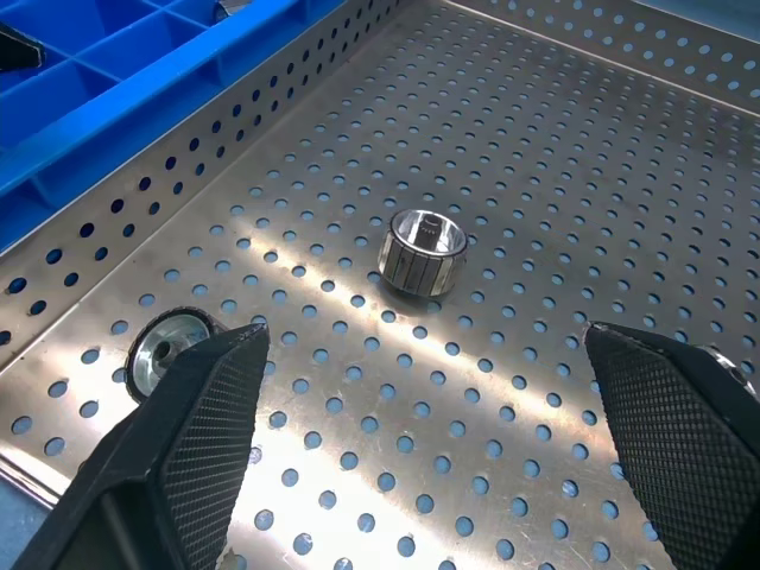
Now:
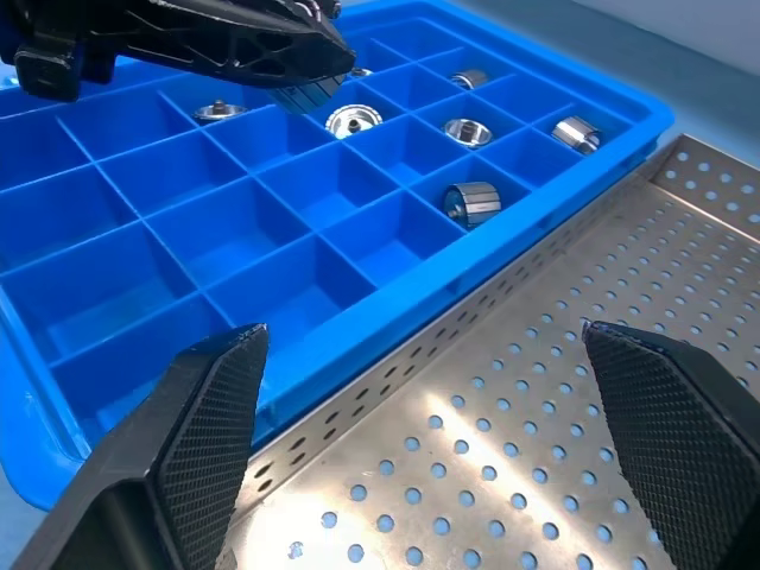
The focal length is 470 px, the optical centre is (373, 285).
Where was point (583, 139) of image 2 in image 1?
out of view
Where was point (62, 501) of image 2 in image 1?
on the gripper
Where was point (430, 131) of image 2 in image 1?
out of view
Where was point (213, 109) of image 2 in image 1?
out of view
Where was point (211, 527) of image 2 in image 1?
on the gripper
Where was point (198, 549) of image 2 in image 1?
on the gripper
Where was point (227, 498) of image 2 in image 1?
on the gripper
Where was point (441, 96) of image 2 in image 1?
out of view
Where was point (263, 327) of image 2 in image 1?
on the gripper
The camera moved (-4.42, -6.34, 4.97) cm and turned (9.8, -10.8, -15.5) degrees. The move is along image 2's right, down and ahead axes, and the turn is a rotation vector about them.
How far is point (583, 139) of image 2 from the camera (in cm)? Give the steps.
Match in image 1: out of view, so can't triangulate
Depth by eye ~ 30.0 cm
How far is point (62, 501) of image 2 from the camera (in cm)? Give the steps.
Match in image 1: it moves with the camera, so can't triangulate
Depth by eye ~ 5.4 cm
